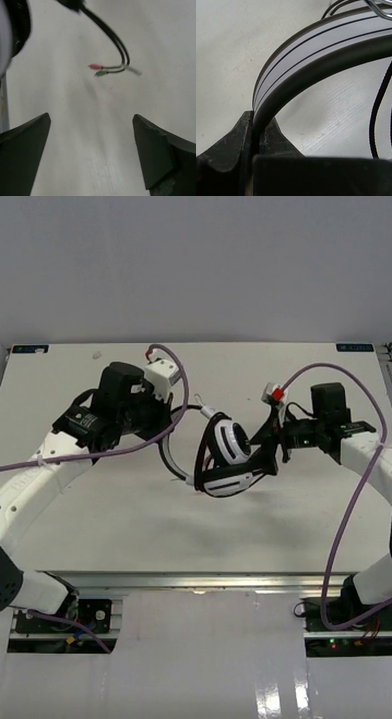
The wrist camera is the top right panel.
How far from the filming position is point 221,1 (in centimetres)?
35.6

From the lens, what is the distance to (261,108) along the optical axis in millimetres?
104

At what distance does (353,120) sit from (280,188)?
38.3 cm

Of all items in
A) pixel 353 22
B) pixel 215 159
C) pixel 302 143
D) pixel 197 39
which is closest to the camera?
pixel 215 159

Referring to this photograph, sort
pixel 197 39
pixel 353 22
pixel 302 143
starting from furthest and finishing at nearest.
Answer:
pixel 302 143 → pixel 197 39 → pixel 353 22

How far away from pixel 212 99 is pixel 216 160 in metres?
0.295

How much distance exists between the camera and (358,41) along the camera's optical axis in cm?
9.0

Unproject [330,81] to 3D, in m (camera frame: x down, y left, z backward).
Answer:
(-0.026, -0.058, -0.394)

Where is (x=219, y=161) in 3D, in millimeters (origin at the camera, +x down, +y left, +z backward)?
(20, 23, -73)

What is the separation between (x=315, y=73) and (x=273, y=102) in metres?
0.021

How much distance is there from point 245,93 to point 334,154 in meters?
0.172

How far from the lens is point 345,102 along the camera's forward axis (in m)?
0.398

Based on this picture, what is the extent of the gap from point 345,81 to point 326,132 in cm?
8.7

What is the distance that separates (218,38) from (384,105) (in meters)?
0.289

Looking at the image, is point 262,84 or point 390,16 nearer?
point 390,16

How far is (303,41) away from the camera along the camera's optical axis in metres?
0.106

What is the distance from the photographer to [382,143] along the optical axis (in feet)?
1.350

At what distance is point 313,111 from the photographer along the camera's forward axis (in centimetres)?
38.6

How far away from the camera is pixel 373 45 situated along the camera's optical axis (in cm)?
8.6

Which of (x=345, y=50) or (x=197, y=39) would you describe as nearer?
(x=345, y=50)

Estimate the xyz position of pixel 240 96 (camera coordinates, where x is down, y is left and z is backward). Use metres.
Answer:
(-0.003, 0.082, -0.360)

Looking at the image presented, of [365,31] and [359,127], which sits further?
[359,127]

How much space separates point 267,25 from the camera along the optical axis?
1.218 ft
